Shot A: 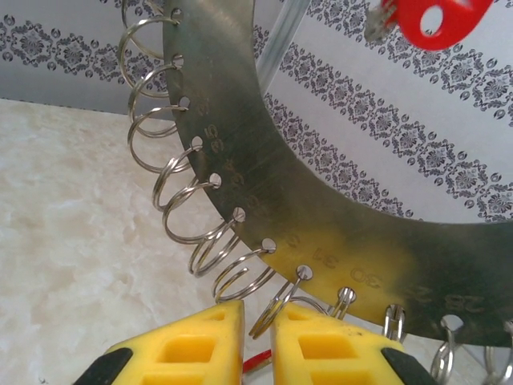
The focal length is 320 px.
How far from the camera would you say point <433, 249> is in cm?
7.0 centimeters.
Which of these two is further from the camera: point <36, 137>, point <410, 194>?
Point <410, 194>.
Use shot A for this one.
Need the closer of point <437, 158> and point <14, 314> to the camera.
Point <14, 314> sits closer.
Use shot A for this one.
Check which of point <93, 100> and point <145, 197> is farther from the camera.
My answer is point <93, 100>.
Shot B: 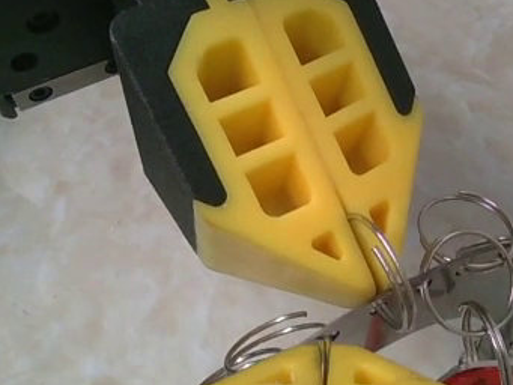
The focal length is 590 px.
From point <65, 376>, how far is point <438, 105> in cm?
About 28.8 centimeters, straight-line.
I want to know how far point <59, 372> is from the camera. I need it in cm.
Approximately 32.0 centimeters.
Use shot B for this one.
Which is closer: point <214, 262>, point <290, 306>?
Should be point <214, 262>.
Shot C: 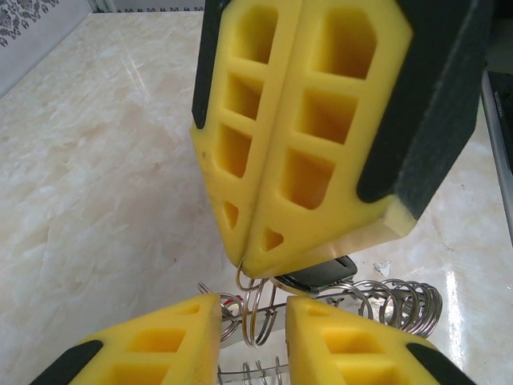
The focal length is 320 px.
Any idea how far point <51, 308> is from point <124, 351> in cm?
That's roughly 28.9 centimeters.
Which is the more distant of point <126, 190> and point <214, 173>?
Point <126, 190> is deeper.
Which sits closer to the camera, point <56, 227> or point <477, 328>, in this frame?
Point <477, 328> is in front.
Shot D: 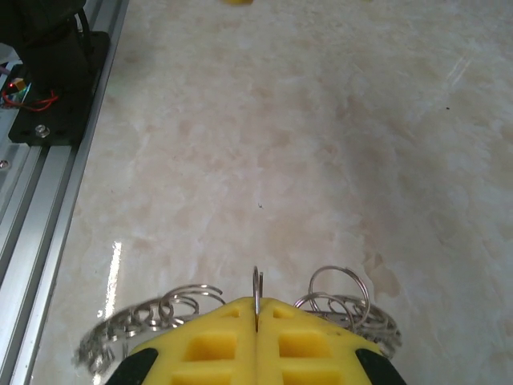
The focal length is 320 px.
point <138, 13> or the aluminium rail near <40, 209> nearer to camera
Pretty sure it's the aluminium rail near <40, 209>.
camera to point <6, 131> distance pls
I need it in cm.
Point <6, 131> sits about 33.7 centimeters away.
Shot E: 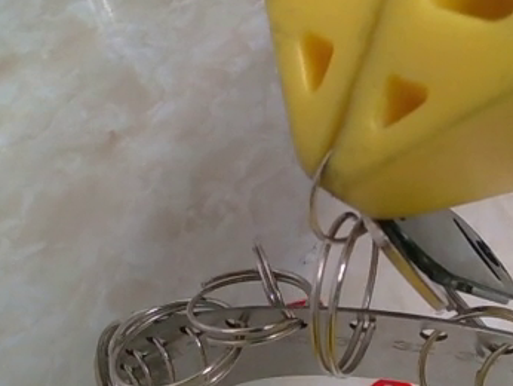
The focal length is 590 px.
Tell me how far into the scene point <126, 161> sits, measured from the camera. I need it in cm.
35.6 centimeters or so.
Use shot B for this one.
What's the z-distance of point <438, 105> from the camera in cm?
Somewhere near 40.8 centimeters.
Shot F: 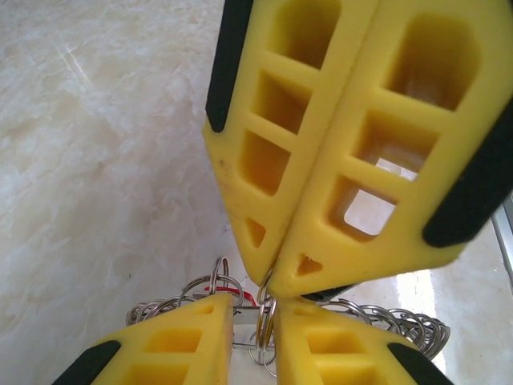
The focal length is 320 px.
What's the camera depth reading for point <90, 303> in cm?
About 24.6 centimeters from the camera.
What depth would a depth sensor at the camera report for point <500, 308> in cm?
Around 21.8 centimeters.
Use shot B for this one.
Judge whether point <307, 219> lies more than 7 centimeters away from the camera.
Yes
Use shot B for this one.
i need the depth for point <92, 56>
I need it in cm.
The depth is 14.2 centimeters.
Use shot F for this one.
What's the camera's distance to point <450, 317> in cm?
That's 21.8 centimeters.
